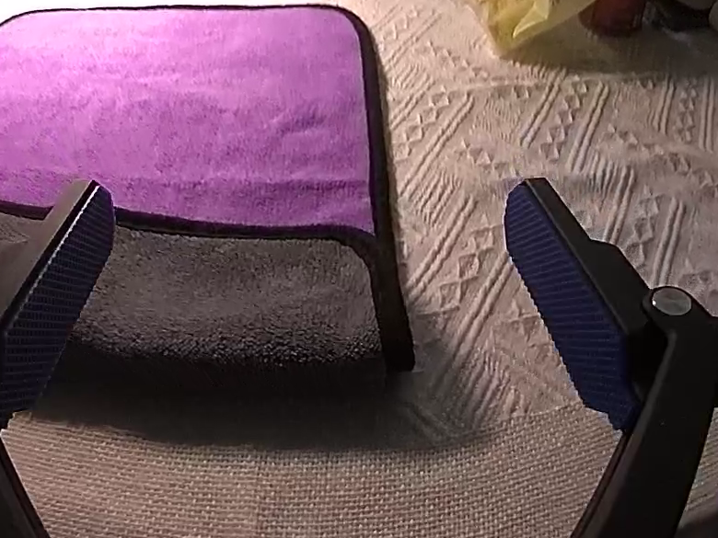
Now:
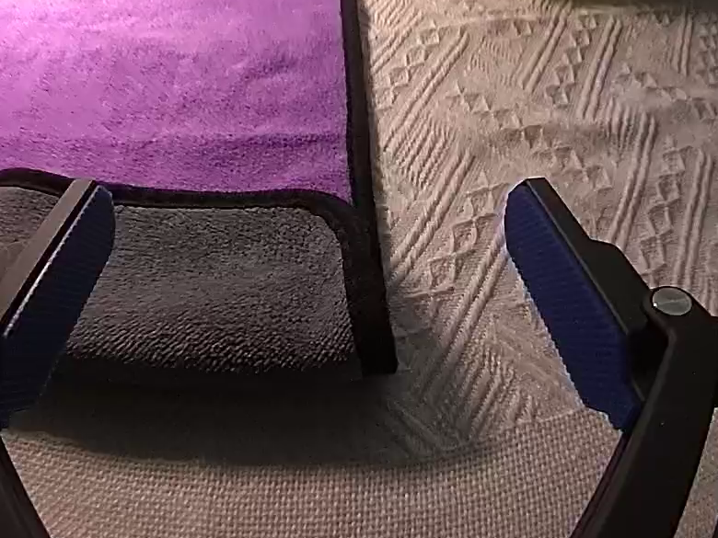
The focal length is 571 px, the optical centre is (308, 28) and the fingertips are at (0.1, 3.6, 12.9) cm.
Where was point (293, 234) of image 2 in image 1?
[327, 260]
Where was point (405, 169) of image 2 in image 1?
[419, 211]
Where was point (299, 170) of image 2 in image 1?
[330, 209]
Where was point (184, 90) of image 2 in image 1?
[227, 140]
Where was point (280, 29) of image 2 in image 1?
[309, 89]
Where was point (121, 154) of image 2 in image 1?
[173, 192]
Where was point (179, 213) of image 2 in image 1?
[229, 243]
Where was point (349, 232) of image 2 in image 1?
[374, 258]
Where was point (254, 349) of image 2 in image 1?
[299, 348]
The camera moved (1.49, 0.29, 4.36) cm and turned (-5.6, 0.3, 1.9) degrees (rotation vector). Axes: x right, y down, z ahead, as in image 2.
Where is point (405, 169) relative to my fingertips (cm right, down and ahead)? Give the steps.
Same point in image 1: (419, 211)
Lens distortion: too large to triangulate
Depth by eye ~ 22.8 cm
Right of the camera ~ 4.0 cm
Down from the camera ~ 5.8 cm
Offset = (right, down, depth) - fingertips = (4.0, 5.8, 22.8) - (0.1, 3.6, 12.9) = (3.9, 2.2, 9.9) cm
Between the fingers? no
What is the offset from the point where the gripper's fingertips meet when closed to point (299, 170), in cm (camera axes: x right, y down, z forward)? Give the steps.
Same point in image 1: (330, 209)
Lens distortion: small
With the camera's turn undone = (330, 209) rotated by (5.6, -0.3, -1.9) degrees = (331, 148)
Parallax in x = 331 - 299 = 32 px
Pixels from centre = 331 - 308 = 23 px
Depth = (focal length * move right - pixels from centre * move ahead) / parallax = (571 * 1.49 - 23 * 4.36) / 32 = (850.79 - 100.28) / 32 = 750.51 / 32 = 23.5 cm
Right of the camera ~ -0.4 cm
Down from the camera ~ 6.0 cm
Offset = (right, down, depth) - fingertips = (-0.4, 6.0, 23.5) - (0.1, 3.6, 12.9) = (-0.5, 2.4, 10.6) cm
Between the fingers? no
